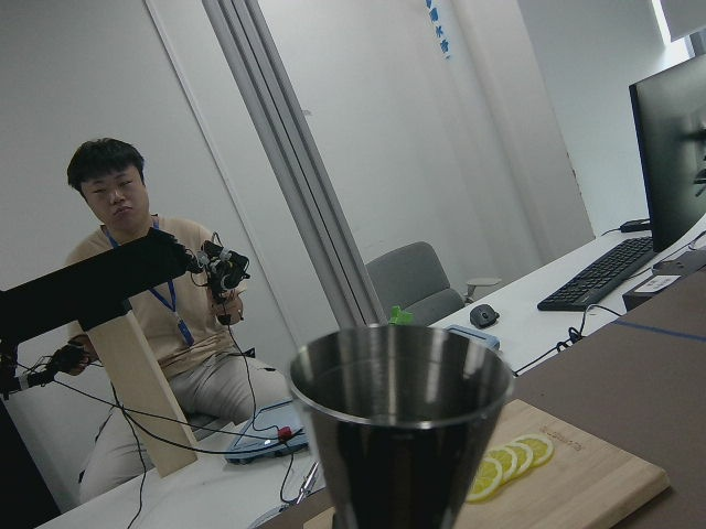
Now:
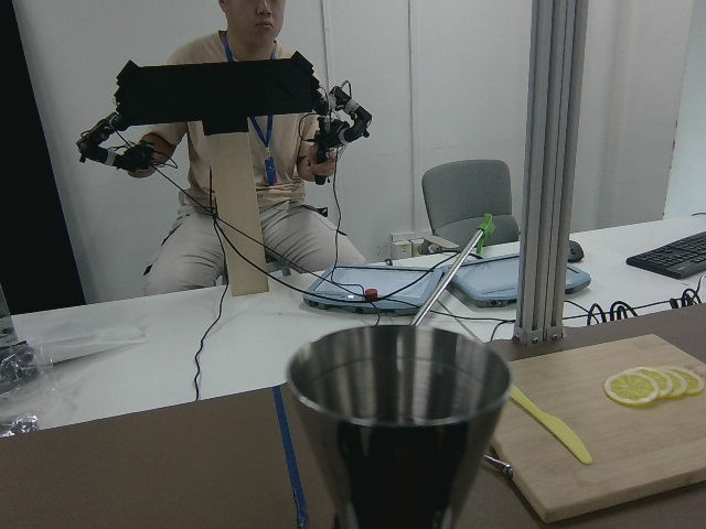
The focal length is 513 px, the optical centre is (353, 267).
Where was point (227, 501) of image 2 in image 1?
out of view
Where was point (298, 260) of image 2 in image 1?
[234, 412]
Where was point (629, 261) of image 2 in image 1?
[539, 307]
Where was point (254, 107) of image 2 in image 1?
[123, 290]
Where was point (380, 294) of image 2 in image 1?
[293, 431]
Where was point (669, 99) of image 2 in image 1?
[551, 136]
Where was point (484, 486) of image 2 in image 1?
out of view
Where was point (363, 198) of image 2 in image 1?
[314, 317]
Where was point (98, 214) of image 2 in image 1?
[57, 422]
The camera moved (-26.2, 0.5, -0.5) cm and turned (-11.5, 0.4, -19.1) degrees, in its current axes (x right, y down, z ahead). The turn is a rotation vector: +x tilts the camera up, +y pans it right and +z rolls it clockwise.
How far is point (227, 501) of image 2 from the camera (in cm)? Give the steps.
Match in image 1: out of view, so can't triangulate
Estimated depth ≈ 51.4 cm
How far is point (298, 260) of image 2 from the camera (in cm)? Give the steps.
Match in image 1: (234, 412)
Lens distortion: small
Corrected for the turn = (234, 412) rotated by (11.5, -0.4, 19.1) degrees = (210, 262)
Parallax in x = 210 − 298 = -88 px
Pixels from centre = 210 − 353 = -143 px
Depth = (focal length × move right − pixels from centre × move ahead) ÷ parallax = (513 × (-26.2) − (-143) × (-0.5)) ÷ (-88) = (-13440.6 − 71.5) ÷ (-88) = -13512.1 ÷ (-88) = 153.5 cm
